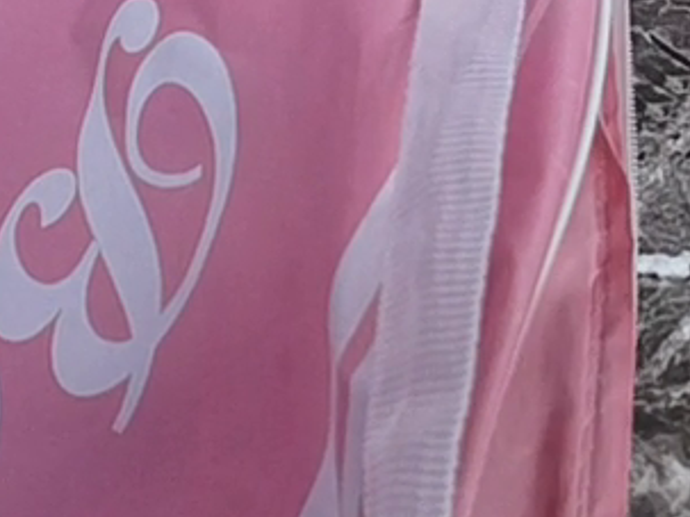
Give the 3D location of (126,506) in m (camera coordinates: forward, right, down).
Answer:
(0.136, -0.041, 0.045)

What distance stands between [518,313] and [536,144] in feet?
0.122

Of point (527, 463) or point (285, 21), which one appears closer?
point (527, 463)

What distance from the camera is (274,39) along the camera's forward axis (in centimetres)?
16.2

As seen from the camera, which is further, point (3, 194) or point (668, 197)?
point (668, 197)

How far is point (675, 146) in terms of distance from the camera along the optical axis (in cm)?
17.3

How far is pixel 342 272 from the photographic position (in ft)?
0.492

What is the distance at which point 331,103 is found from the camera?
0.160 meters

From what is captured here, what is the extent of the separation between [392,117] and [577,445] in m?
0.076

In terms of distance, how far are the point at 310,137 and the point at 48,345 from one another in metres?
0.066

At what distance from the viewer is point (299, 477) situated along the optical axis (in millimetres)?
139

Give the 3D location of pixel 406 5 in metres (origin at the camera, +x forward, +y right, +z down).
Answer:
(0.169, 0.013, -0.057)

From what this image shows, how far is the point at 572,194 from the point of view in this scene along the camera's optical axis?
6.33 inches

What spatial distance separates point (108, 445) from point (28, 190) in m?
0.053

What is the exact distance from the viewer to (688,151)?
0.173 metres

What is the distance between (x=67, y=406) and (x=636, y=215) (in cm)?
12.5

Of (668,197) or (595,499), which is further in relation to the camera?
(668,197)

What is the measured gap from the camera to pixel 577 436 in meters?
0.146

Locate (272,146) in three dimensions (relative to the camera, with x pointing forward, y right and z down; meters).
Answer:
(0.156, -0.015, -0.022)

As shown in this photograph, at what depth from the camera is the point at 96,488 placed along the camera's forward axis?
13.6 centimetres
